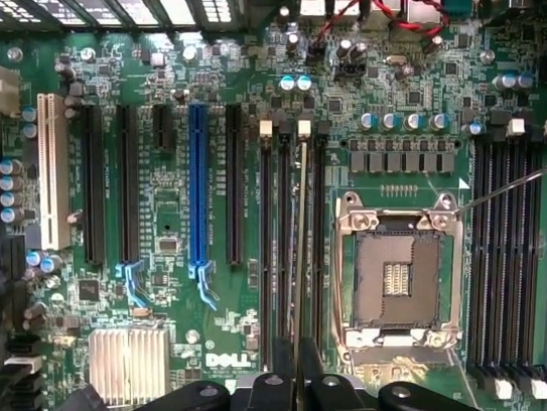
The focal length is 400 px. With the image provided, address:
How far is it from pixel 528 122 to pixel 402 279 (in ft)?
0.379

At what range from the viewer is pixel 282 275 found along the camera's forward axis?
0.235 metres

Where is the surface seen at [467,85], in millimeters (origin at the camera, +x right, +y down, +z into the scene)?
(113, -70, 232)

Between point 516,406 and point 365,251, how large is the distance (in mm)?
137

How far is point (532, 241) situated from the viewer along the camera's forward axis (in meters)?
0.235

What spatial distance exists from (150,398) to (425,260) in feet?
0.603

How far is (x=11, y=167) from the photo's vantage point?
0.219 m

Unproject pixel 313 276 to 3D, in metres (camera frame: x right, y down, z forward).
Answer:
(0.024, 0.042, 0.237)

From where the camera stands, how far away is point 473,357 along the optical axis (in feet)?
0.785

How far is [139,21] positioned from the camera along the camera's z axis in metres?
0.214

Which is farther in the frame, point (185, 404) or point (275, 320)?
point (275, 320)

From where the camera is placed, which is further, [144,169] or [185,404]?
[144,169]

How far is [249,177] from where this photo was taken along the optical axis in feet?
0.763

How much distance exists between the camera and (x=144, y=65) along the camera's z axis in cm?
22.7

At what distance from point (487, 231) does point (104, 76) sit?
242 mm

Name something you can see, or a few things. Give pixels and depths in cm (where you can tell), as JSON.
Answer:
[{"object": "ram", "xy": [301, 248]}, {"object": "open CPU socket", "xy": [401, 278], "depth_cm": 23.9}]

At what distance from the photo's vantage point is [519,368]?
0.238m
